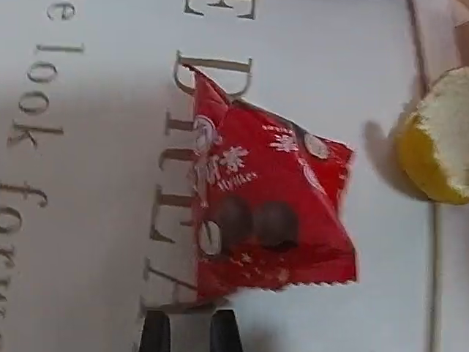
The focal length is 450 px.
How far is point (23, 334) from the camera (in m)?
0.13
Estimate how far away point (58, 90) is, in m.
0.15
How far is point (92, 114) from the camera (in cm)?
14.7
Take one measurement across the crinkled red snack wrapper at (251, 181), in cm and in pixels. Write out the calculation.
True span: about 4.2 cm
Edge pixels: (192, 184), (347, 178)
Apparent span = sqrt((347 - 192)^2 + (184 - 178)^2) = 155 px
